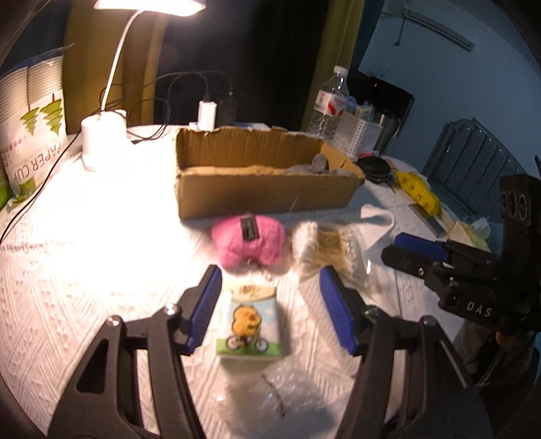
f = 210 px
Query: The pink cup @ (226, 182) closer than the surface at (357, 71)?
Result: Not in the image
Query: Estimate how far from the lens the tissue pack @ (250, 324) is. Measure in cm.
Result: 13.5
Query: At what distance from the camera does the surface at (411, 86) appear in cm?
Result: 137.4
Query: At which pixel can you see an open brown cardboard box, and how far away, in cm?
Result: (267, 176), 21.3 centimetres
